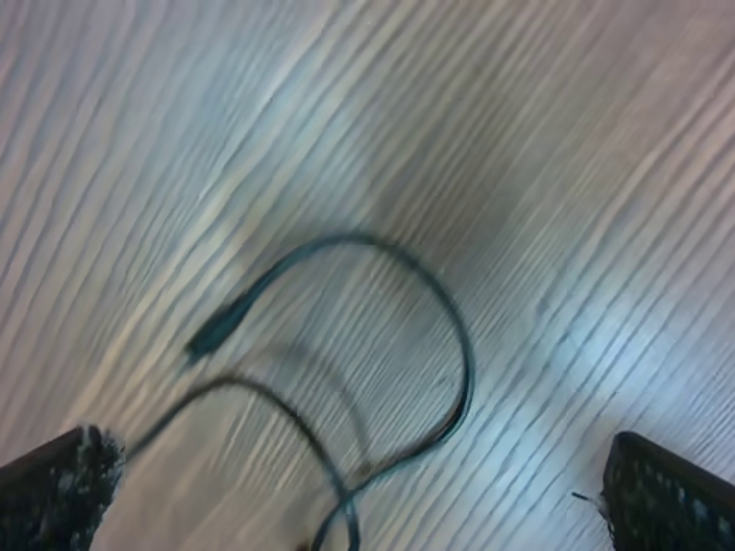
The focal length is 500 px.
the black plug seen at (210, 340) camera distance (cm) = 24.7
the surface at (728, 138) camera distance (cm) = 23.5
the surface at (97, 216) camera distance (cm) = 23.4
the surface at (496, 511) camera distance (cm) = 27.3
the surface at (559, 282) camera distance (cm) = 24.7
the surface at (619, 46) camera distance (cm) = 22.5
